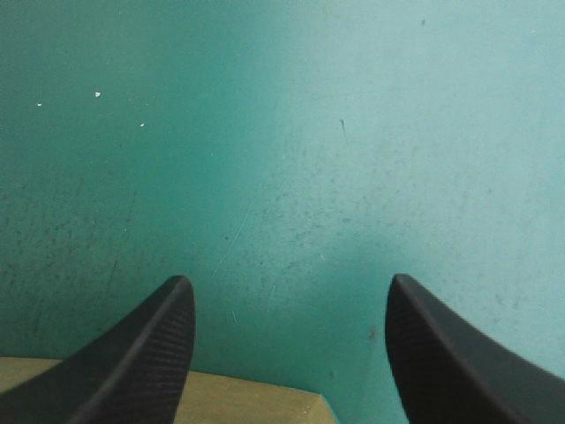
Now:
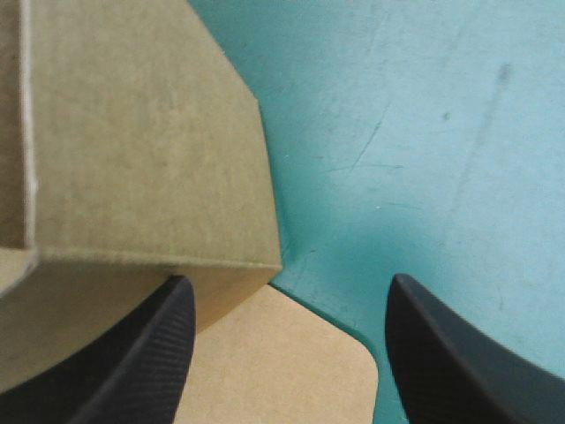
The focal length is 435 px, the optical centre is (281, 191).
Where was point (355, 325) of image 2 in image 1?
out of view
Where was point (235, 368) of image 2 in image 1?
out of view
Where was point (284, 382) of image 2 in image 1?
out of view
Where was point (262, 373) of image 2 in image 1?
out of view
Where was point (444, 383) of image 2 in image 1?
on the gripper
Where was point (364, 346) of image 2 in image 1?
out of view
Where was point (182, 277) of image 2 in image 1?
on the gripper
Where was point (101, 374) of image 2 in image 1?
on the gripper
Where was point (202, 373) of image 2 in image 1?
out of view
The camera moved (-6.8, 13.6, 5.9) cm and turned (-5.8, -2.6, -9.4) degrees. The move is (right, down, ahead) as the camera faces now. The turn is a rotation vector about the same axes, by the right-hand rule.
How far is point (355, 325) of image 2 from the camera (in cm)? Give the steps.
In image 1: out of view, so can't triangulate
Estimated depth ≈ 24.9 cm
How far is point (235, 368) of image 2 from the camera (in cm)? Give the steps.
In image 1: out of view, so can't triangulate
Estimated depth ≈ 26.1 cm
